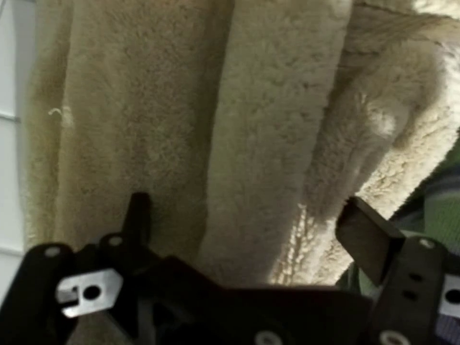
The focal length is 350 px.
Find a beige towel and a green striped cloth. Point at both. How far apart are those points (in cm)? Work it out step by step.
Beige towel: pixel (143, 105), depth ≈ 14.3 cm
Green striped cloth: pixel (456, 216), depth ≈ 13.7 cm
Offset in the image plane ≈ 13.1 cm
Depth offset = 14.3 - 13.7 = 0.6 cm
Straight-line distance = sqrt(offset in the image plane^2 + depth offset^2) = sqrt(13.1^2 + 0.6^2) = 13.1 cm
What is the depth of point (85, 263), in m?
0.110
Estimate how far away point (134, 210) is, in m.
0.137
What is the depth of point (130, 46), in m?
0.139
